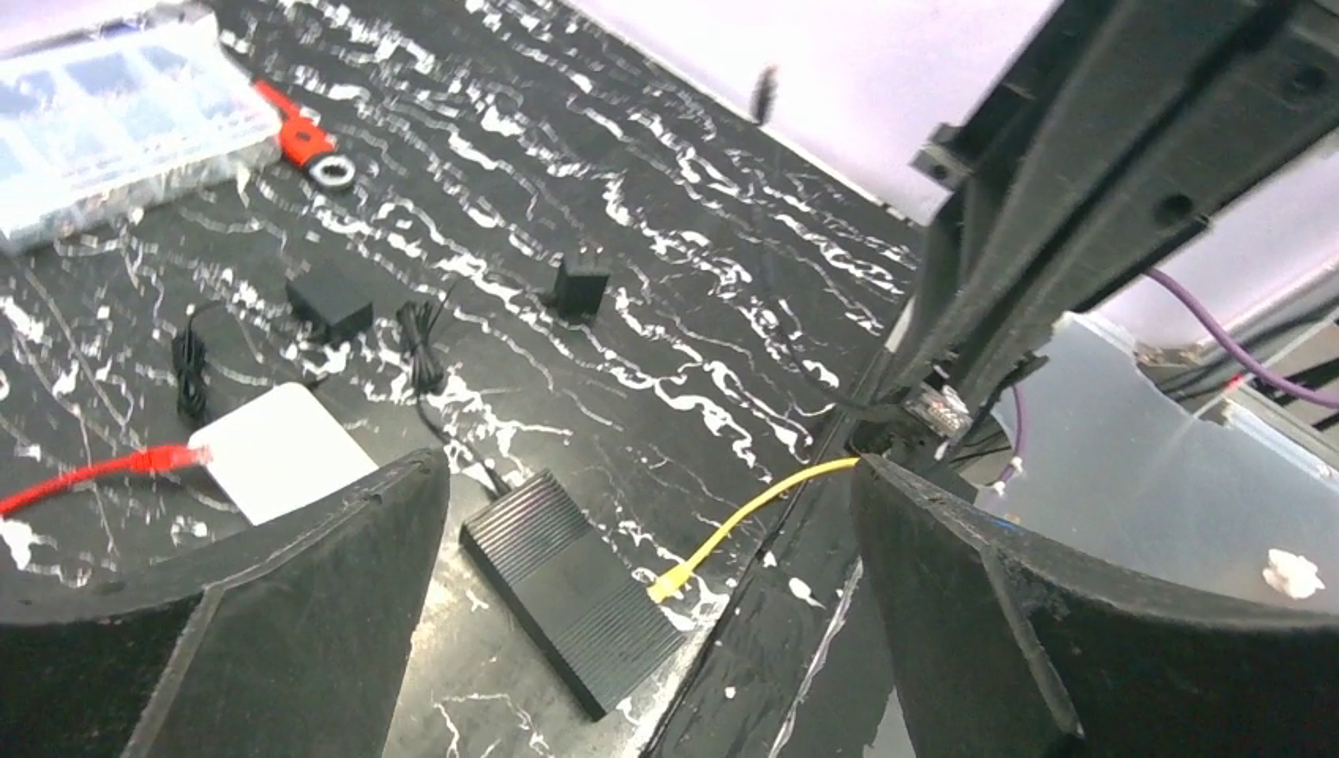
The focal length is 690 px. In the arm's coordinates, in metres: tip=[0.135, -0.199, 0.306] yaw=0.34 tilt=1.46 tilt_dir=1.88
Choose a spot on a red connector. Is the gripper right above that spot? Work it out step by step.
Red connector: pixel (165, 458)
Spot straight below the gripper: (492, 691)
Gap right in the image ≈ -0.202 m
Gap up in the image ≈ 0.107 m
Image right, in the arm's axes = (cos(yaw), sin(yaw)) = (cos(0.34), sin(0.34)) = (0.943, 0.333)
Image up, in the arm's axes = (-sin(yaw), cos(yaw)) = (-0.333, 0.943)
Move = gap right × image right + gap up × image up = -0.202 × (0.943, 0.333) + 0.107 × (-0.333, 0.943) = (-0.226, 0.034) m
Goal = tip + move = (0.135, -0.199) + (-0.226, 0.034) = (-0.091, -0.165) m
Distance to move = √((-0.226)² + 0.034²) = 0.229 m
Lined up (within 0.02 m)? 0.229 ≥ 0.02, so no
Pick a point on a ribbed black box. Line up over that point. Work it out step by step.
Ribbed black box: pixel (607, 638)
Spot straight below the gripper: (492, 691)
Gap right in the image ≈ 0.060 m
Gap up in the image ≈ 0.028 m
Image right, in the arm's axes = (cos(yaw), sin(yaw)) = (cos(0.34), sin(0.34)) = (0.943, 0.333)
Image up, in the arm's axes = (-sin(yaw), cos(yaw)) = (-0.333, 0.943)
Move = gap right × image right + gap up × image up = 0.060 × (0.943, 0.333) + 0.028 × (-0.333, 0.943) = (0.047, 0.046) m
Goal = tip + move = (0.135, -0.199) + (0.047, 0.046) = (0.182, -0.153) m
Distance to move = √(0.047² + 0.046²) = 0.066 m
Already lined up (within 0.02 m)? 0.066 ≥ 0.02, so no
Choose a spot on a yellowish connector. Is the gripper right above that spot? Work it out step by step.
Yellowish connector: pixel (667, 585)
Spot straight below the gripper: (492, 691)
Gap right in the image ≈ 0.100 m
Gap up in the image ≈ 0.066 m
Image right, in the arm's axes = (cos(yaw), sin(yaw)) = (cos(0.34), sin(0.34)) = (0.943, 0.333)
Image up, in the arm's axes = (-sin(yaw), cos(yaw)) = (-0.333, 0.943)
Move = gap right × image right + gap up × image up = 0.100 × (0.943, 0.333) + 0.066 × (-0.333, 0.943) = (0.072, 0.096) m
Goal = tip + move = (0.135, -0.199) + (0.072, 0.096) = (0.207, -0.103) m
Distance to move = √(0.072² + 0.096²) = 0.120 m
Lined up (within 0.02 m)? 0.120 ≥ 0.02, so no
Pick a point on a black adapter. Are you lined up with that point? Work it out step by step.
Black adapter: pixel (327, 300)
Spot straight below the gripper: (492, 691)
Gap right in the image ≈ -0.147 m
Gap up in the image ≈ 0.238 m
Image right, in the arm's axes = (cos(yaw), sin(yaw)) = (cos(0.34), sin(0.34)) = (0.943, 0.333)
Image up, in the arm's axes = (-sin(yaw), cos(yaw)) = (-0.333, 0.943)
Move = gap right × image right + gap up × image up = -0.147 × (0.943, 0.333) + 0.238 × (-0.333, 0.943) = (-0.218, 0.175) m
Goal = tip + move = (0.135, -0.199) + (-0.218, 0.175) = (-0.083, -0.024) m
Distance to move = √((-0.218)² + 0.175²) = 0.280 m
Lined up (within 0.02 m)? 0.280 ≥ 0.02, so no
